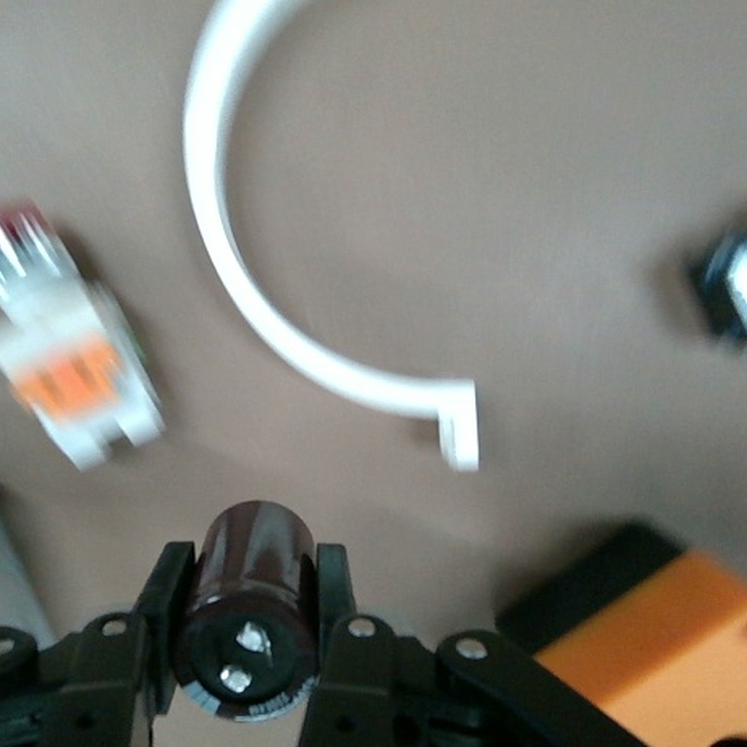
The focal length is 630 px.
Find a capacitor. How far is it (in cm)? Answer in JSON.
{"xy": [243, 599], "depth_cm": 12.2}
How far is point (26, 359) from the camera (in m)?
0.198
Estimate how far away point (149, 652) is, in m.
0.114
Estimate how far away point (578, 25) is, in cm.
20.8
